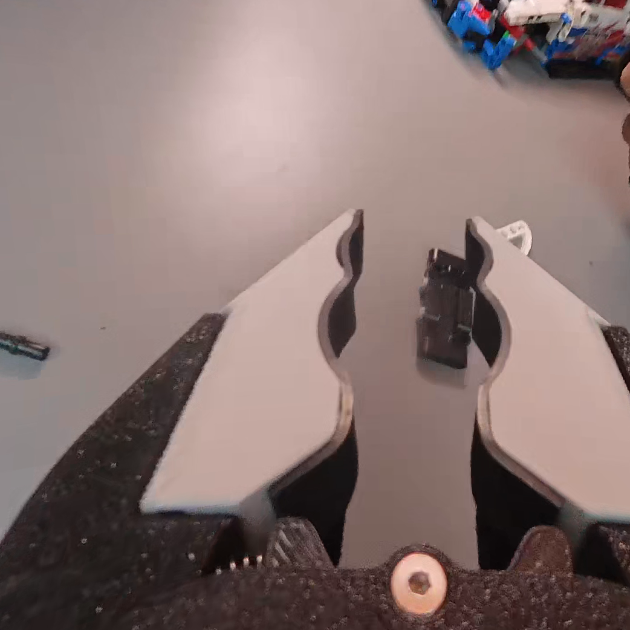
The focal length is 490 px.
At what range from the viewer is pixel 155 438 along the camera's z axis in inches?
3.14

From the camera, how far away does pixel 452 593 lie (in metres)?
0.05

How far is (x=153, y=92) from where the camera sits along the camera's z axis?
233mm

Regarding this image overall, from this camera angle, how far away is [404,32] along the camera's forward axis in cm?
31.3

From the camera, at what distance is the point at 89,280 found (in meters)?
0.19

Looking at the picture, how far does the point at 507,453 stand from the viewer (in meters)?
0.07

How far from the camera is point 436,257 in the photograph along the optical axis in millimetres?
225

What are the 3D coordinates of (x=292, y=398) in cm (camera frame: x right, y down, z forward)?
(-0.2, 1.3, 8.2)

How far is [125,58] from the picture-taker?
238mm

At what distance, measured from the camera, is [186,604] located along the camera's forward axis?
0.186 ft
